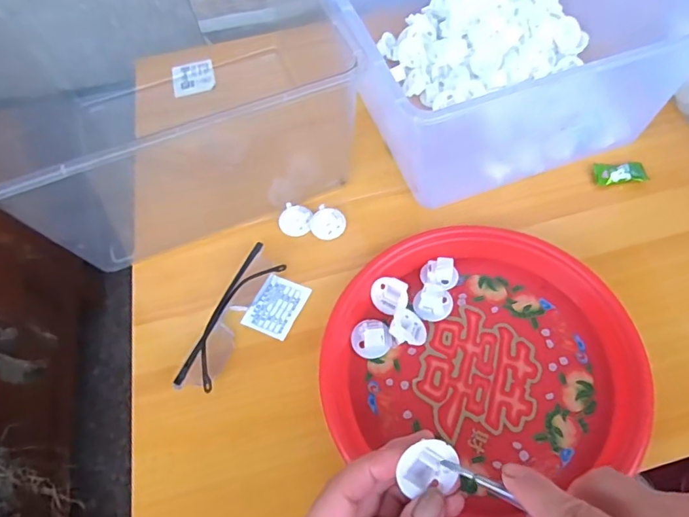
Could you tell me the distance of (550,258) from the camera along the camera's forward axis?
396mm

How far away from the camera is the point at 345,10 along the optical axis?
0.404m

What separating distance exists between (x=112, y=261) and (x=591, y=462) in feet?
1.436

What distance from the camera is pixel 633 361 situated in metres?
0.347

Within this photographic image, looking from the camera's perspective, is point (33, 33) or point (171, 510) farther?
point (33, 33)

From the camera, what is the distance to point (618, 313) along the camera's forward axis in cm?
36.4

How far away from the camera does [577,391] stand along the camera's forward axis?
36.0 centimetres

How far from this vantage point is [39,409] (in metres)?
0.720

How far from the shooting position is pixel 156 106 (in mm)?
576

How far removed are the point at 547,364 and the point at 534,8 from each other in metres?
0.393

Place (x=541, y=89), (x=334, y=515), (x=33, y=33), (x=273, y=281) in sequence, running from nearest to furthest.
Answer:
(x=334, y=515), (x=273, y=281), (x=541, y=89), (x=33, y=33)

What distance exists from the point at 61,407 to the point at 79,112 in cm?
46.1

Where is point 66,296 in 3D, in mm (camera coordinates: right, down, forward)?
(-475, 66, 883)

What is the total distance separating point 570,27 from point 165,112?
0.457 meters

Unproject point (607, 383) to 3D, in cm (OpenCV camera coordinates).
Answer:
(20.2, 9.6, 35.9)

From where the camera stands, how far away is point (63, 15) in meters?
0.628

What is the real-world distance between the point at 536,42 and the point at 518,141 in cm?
12.6

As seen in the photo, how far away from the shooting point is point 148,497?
1.187ft

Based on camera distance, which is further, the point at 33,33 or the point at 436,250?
the point at 33,33

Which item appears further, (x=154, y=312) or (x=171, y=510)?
(x=154, y=312)

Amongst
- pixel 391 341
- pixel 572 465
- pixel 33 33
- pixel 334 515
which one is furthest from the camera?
pixel 33 33

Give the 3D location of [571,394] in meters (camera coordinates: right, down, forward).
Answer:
(0.174, 0.105, 0.360)

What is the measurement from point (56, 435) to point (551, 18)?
2.796 feet
